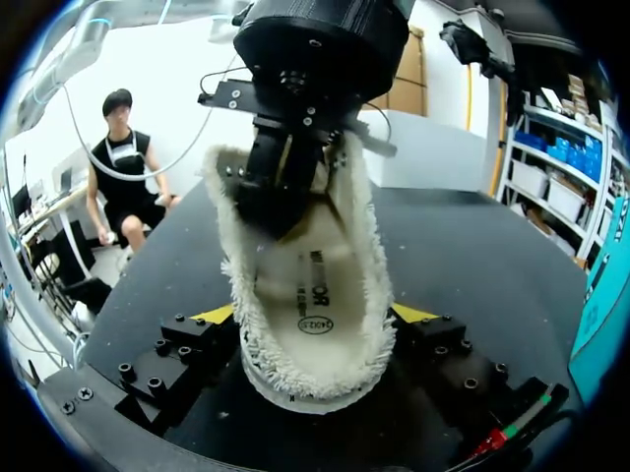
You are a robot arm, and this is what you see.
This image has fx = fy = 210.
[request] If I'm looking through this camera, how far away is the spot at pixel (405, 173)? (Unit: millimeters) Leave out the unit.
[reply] 354
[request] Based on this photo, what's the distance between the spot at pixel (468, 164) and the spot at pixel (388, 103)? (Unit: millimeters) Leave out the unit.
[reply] 1204
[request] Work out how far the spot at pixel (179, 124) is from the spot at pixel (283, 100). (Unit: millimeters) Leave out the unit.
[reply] 1655
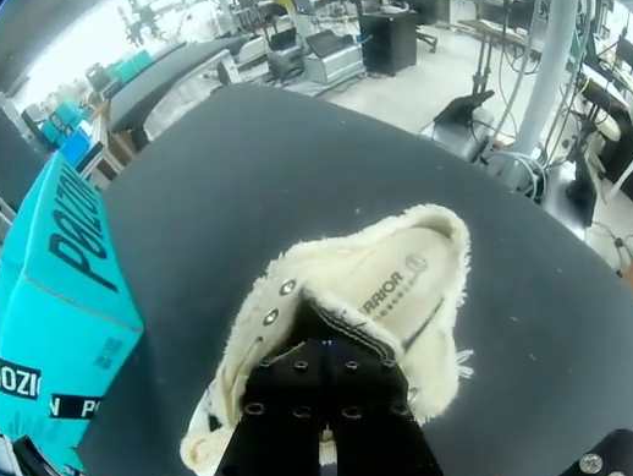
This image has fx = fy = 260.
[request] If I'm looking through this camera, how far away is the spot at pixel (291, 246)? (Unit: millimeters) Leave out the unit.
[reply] 236
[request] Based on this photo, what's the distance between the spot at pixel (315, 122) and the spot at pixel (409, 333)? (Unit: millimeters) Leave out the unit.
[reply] 296
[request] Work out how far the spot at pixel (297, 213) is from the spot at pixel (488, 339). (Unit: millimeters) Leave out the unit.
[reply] 207
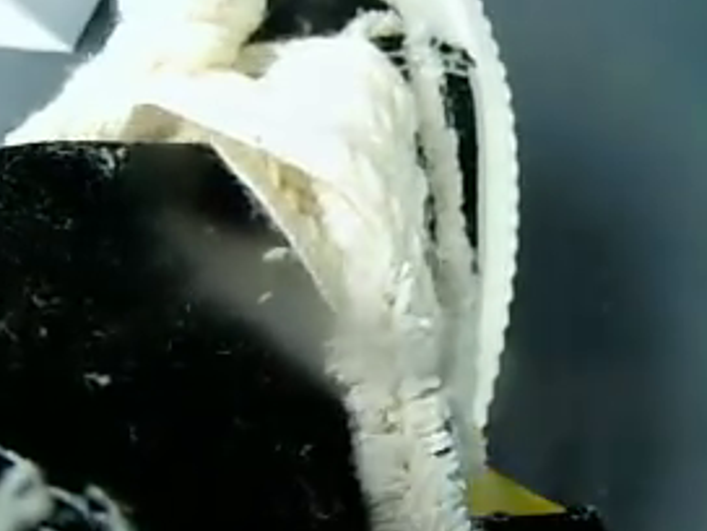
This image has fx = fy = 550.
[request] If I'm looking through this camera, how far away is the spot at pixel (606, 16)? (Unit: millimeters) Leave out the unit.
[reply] 226
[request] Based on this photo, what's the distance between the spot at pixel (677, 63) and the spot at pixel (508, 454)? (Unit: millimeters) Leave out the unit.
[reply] 195
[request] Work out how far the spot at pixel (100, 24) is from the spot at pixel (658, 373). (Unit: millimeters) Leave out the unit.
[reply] 345
